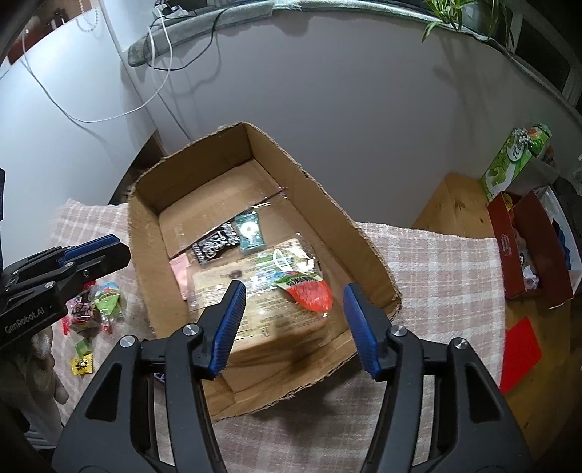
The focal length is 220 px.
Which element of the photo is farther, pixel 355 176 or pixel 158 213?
pixel 355 176

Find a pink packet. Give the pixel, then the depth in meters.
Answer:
[180, 273], 0.216 meters

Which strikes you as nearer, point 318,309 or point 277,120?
point 318,309

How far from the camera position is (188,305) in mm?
199

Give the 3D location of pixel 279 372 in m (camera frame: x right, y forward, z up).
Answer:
(-0.012, 0.166, -0.124)

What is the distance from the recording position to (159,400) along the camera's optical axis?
15.4 cm

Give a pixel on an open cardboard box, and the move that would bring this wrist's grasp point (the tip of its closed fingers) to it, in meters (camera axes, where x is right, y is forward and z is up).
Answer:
(364, 237), offset (0.051, 0.029, 0.031)

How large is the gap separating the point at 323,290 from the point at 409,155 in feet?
1.88

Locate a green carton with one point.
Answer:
(513, 160)

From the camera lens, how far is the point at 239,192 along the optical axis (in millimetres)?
261

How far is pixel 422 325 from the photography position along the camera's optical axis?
176 mm

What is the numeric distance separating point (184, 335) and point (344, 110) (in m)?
0.56

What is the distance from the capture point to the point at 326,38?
13.01 inches

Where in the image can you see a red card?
(520, 349)

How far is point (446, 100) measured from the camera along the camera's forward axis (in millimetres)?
376

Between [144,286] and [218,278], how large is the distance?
6.8 centimetres

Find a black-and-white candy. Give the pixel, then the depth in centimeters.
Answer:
(215,244), 22.7 centimeters

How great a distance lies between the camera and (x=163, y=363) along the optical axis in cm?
6.2

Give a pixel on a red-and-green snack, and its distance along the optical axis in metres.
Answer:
(309, 293), 0.156 metres

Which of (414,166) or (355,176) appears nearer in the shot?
(414,166)

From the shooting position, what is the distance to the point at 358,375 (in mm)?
164

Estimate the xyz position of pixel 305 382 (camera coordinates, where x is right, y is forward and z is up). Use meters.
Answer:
(0.008, 0.117, -0.096)

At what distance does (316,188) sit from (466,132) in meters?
0.56
